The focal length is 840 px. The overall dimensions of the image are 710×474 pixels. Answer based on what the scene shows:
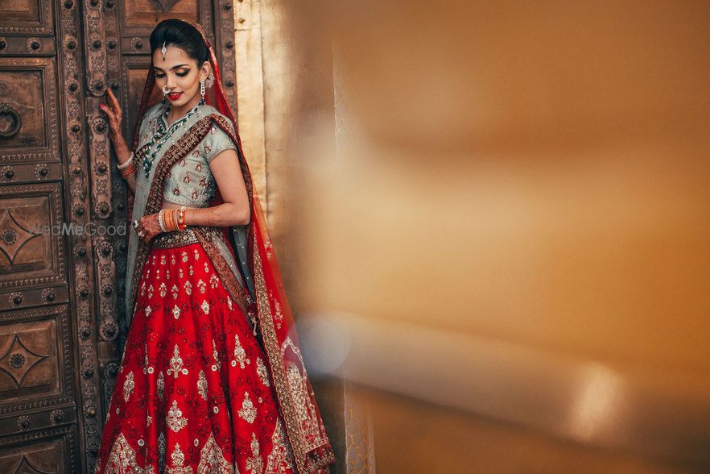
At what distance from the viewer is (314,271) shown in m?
2.78

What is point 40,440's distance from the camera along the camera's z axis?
259 centimetres

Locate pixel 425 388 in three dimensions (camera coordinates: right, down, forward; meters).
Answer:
(0.22, 0.48, 2.64)

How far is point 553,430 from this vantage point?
91.3 inches

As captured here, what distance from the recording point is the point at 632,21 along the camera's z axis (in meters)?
2.03

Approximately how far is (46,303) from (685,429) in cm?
184

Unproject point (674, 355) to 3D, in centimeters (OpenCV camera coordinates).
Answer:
(76, 28, 198)

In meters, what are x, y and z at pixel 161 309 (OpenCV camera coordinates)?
(-0.56, 0.21, 2.46)

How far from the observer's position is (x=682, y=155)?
1949 millimetres

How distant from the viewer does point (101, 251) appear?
8.64 ft

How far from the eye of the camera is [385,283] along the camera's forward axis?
8.83 feet

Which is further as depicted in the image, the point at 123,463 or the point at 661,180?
the point at 123,463

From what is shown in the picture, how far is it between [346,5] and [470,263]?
0.90 m

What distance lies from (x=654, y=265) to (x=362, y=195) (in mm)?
977

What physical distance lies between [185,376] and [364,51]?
1134 mm

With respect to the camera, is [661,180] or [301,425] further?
[301,425]

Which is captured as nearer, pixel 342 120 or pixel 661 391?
pixel 661 391

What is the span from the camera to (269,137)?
2911 millimetres

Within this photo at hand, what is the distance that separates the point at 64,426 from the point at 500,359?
4.46 feet

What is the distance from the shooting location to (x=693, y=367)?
1951mm

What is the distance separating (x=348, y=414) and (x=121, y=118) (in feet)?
3.87
